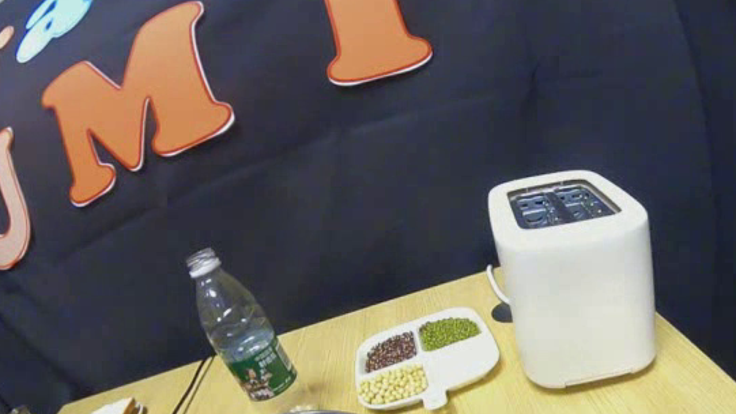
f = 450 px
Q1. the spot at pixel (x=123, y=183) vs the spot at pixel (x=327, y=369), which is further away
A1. the spot at pixel (x=123, y=183)

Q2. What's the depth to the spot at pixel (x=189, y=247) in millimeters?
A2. 716 millimetres

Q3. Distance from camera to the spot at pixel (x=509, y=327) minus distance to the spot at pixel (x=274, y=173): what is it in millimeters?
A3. -248 millimetres

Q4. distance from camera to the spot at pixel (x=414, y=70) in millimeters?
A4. 676 millimetres

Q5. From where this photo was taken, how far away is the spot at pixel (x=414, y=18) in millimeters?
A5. 656 millimetres

